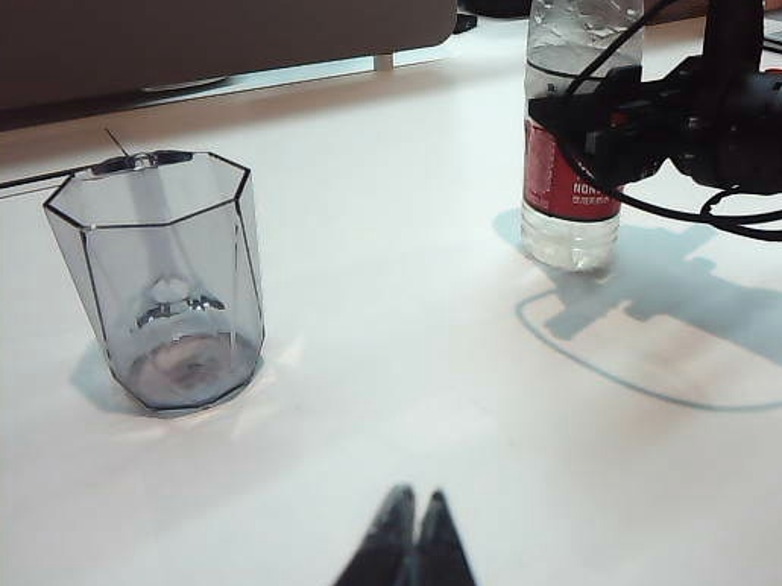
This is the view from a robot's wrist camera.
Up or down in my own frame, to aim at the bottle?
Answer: Up
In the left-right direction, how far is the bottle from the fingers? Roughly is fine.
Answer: 2 inches right
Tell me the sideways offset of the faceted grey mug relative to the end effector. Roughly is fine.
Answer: 5 inches left
